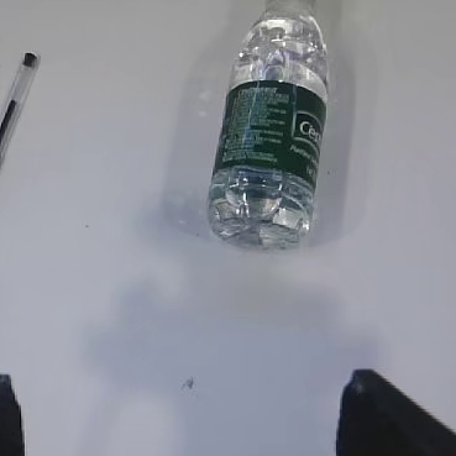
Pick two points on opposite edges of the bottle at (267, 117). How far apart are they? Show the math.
Actual size: about 5.6 cm
Edges: (225, 112), (323, 124)
Size in the image = sqrt((323 - 225)^2 + (124 - 112)^2) = 99 px
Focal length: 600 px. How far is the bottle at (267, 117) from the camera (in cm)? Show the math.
Depth = focal length * actual size / size in the image = 600 * 5.6 / 99 = 33.9 cm
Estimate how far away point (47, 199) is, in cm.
42.0
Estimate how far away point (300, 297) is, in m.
0.361
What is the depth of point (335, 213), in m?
0.371
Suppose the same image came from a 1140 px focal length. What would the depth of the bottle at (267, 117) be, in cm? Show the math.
Depth = focal length * actual size / size in the image = 1140 * 5.6 / 99 = 64.5 cm
